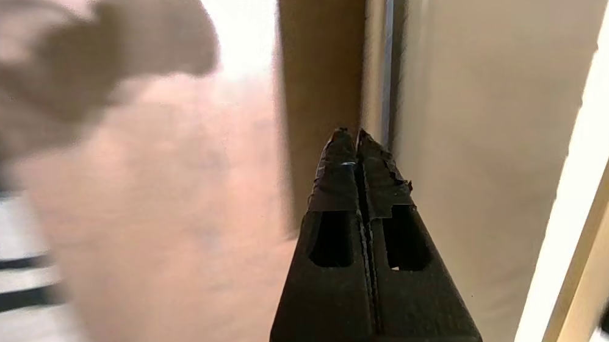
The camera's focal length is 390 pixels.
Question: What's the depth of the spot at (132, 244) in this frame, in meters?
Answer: Maybe 0.598 meters.

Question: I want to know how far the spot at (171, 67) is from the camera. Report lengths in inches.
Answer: I'd say 19.9 inches.

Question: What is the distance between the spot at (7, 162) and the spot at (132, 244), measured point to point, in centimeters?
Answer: Close to 19.1 centimeters.

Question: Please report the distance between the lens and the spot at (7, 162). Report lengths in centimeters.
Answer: Its depth is about 50.5 centimeters.

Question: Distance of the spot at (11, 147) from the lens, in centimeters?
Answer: Estimated at 49.9 centimeters.

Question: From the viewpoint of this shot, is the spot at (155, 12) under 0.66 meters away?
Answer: Yes.

